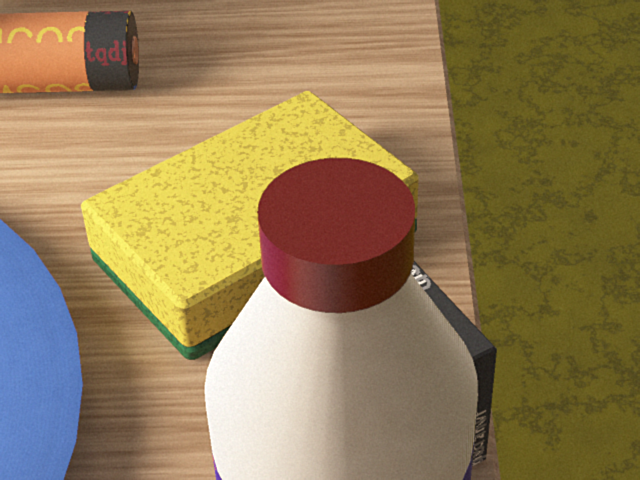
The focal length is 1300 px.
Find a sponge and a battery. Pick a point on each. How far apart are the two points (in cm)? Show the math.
Sponge: pixel (209, 217), depth ≈ 45.1 cm
Battery: pixel (68, 51), depth ≈ 52.9 cm
Difference in the image plane ≈ 9.4 cm
Depth difference = 52.9 − 45.1 = 7.8 cm
Straight-line distance = √(difference in the image plane² + depth difference²) = √(9.4² + 7.8²) = 12.2 cm
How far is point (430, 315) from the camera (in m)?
0.266
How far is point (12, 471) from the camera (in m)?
0.395
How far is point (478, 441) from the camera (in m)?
0.399
